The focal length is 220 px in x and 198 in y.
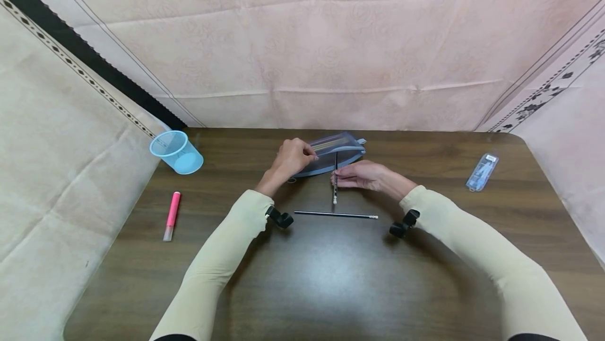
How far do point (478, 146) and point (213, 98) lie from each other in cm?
71.5

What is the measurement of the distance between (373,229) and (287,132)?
15.96 inches

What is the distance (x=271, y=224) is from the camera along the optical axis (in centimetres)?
51.6

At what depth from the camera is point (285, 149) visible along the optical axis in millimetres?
475

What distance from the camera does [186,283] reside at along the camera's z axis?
33.3 centimetres

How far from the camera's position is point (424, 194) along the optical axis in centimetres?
39.3

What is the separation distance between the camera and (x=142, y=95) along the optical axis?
0.569 m

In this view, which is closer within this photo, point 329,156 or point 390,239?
point 390,239

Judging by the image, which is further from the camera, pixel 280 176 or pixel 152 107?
pixel 152 107

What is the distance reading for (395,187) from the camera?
439 millimetres

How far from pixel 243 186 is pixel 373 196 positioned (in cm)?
33.3

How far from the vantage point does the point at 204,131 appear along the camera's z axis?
716mm

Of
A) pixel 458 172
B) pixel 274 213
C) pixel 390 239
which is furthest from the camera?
pixel 458 172

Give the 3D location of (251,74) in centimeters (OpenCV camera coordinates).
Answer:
(-11.8, -23.6, 49.8)

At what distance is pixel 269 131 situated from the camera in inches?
27.83

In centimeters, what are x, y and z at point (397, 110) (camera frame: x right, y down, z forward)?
(24.0, -17.2, 57.5)

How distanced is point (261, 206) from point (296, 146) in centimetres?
15.7

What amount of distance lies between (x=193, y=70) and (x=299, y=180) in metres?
0.365

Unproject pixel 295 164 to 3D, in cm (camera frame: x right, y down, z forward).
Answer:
(-1.9, -1.4, 45.5)

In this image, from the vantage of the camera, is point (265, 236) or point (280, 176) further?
point (265, 236)

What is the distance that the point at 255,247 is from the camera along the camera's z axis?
485 mm

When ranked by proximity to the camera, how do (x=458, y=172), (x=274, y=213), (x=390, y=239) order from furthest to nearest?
(x=458, y=172), (x=390, y=239), (x=274, y=213)

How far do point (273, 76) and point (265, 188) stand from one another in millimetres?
284
